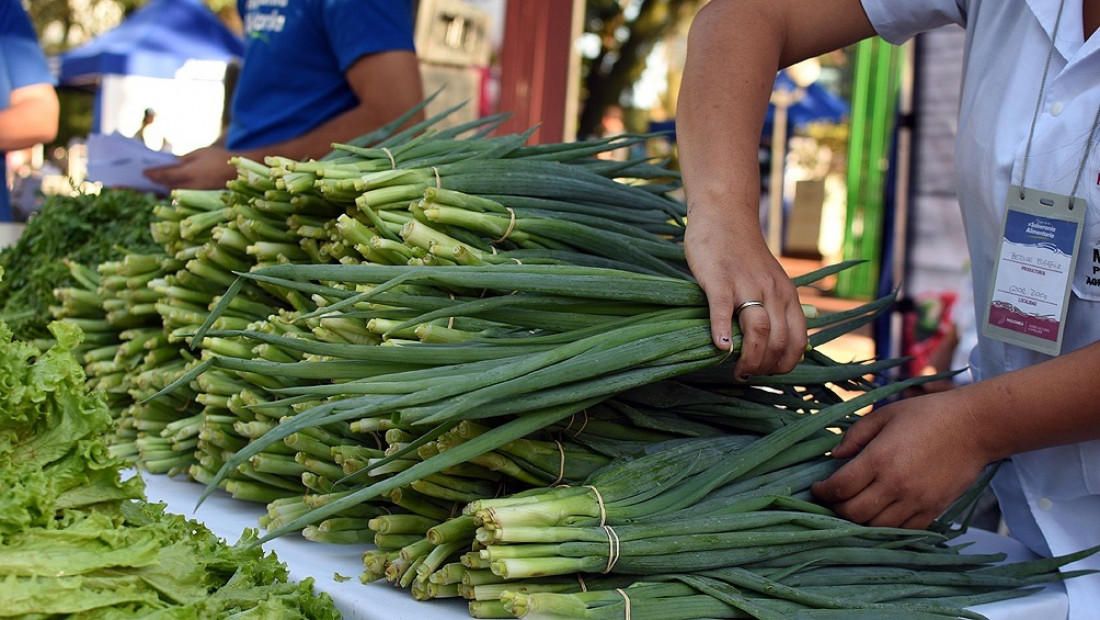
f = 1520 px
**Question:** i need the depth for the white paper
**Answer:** 354 cm

